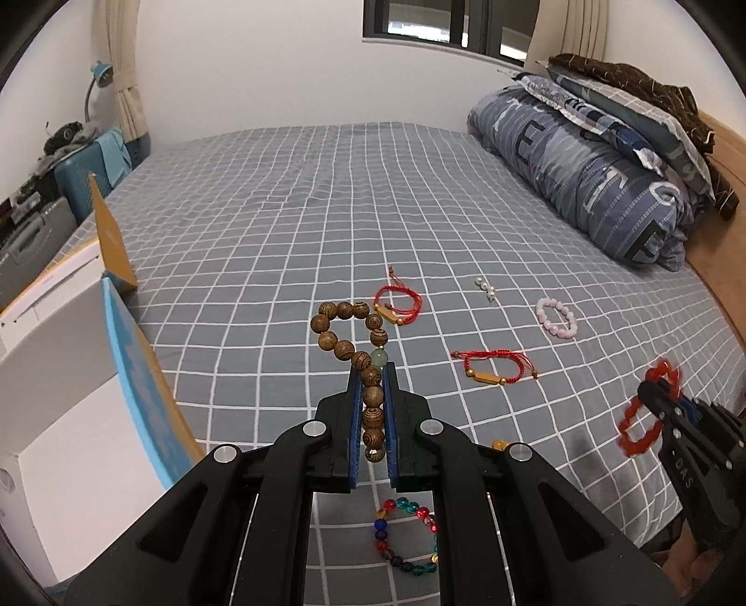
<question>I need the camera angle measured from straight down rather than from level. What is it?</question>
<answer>Approximately 47°</answer>
